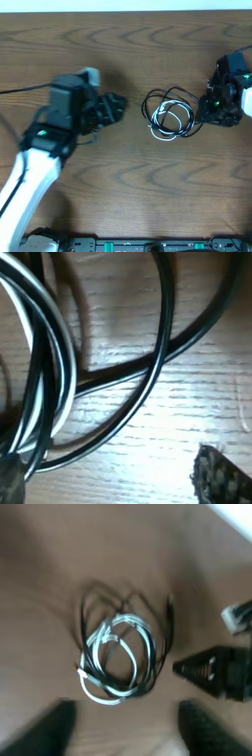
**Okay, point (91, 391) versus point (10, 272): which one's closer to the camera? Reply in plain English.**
Point (10, 272) is the nearer one.

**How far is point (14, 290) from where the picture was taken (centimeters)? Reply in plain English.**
12.1 centimeters from the camera.

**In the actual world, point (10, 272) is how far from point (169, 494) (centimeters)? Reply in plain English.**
Best guess: 11.5 centimeters.

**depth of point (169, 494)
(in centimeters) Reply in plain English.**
Looks like 15.7 centimeters.

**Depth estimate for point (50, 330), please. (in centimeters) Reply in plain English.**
12.1 centimeters.

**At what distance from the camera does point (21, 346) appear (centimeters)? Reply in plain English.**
Maybe 13.9 centimeters.

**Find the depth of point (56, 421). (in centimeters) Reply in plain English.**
Close to 14.0 centimeters.

